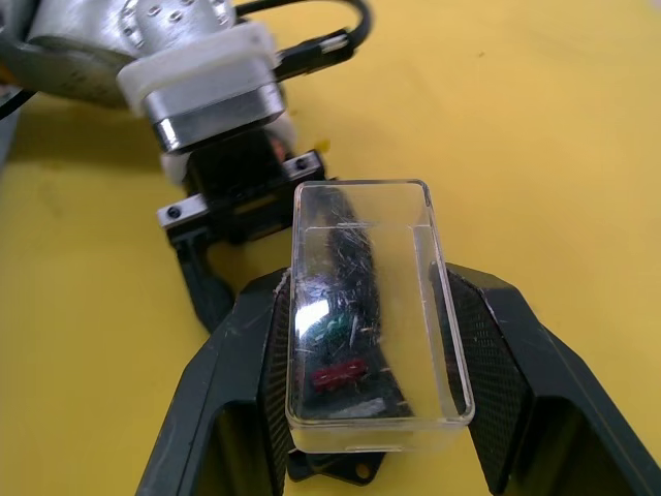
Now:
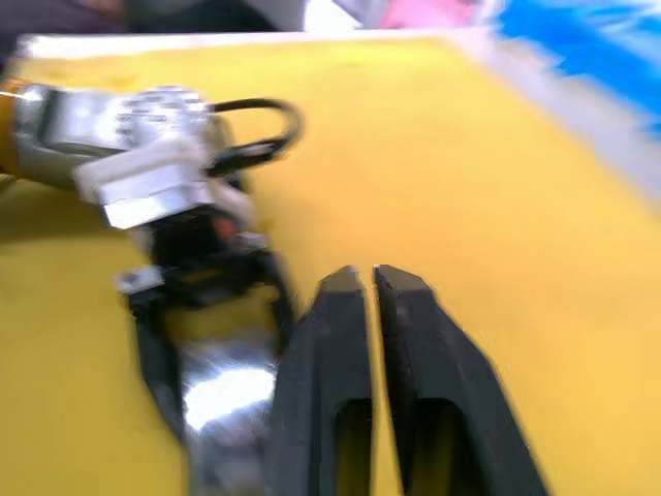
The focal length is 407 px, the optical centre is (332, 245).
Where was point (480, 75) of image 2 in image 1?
out of view
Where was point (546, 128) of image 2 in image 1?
out of view
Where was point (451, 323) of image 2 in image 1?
on the gripper
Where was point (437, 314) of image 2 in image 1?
on the gripper
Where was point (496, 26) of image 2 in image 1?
out of view
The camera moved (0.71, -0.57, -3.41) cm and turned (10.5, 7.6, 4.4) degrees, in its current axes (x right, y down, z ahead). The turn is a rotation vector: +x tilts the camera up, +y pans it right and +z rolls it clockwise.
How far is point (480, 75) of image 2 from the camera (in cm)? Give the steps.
Same point in image 1: out of view, so can't triangulate
Depth ≈ 54.3 cm
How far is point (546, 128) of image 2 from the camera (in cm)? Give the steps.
Same point in image 1: out of view, so can't triangulate
Depth ≈ 45.3 cm
